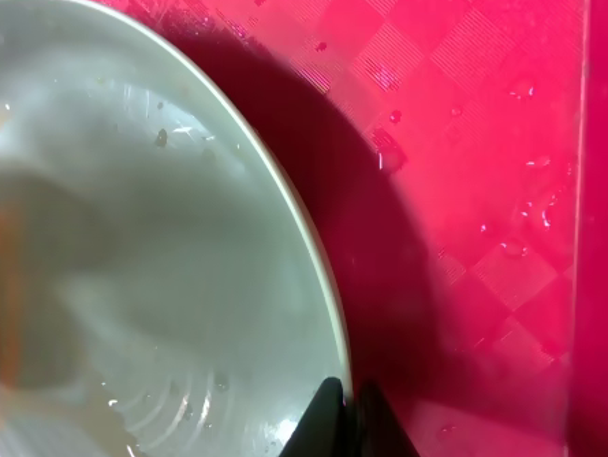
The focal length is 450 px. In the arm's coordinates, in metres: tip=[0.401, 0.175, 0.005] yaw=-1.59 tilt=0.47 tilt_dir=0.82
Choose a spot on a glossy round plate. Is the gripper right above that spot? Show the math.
Glossy round plate: pixel (155, 341)
Spot straight below the gripper: (367, 374)
Gap right in the image ≈ -0.060 m
Gap up in the image ≈ 0.002 m
Image right, in the arm's axes = (cos(yaw), sin(yaw)) = (cos(-1.59), sin(-1.59)) = (-0.019, -1.000)
Image up, in the arm's axes = (-sin(yaw), cos(yaw)) = (1.000, -0.019)
Move = gap right × image right + gap up × image up = -0.060 × (-0.019, -1.000) + 0.002 × (1.000, -0.019) = (0.003, 0.060) m
Target = tip + move = (0.401, 0.175) + (0.003, 0.060) = (0.404, 0.235) m
Distance to move = √(0.003² + 0.060²) = 0.060 m
Lined up (within 0.02 m)? 0.060 ≥ 0.02, so no
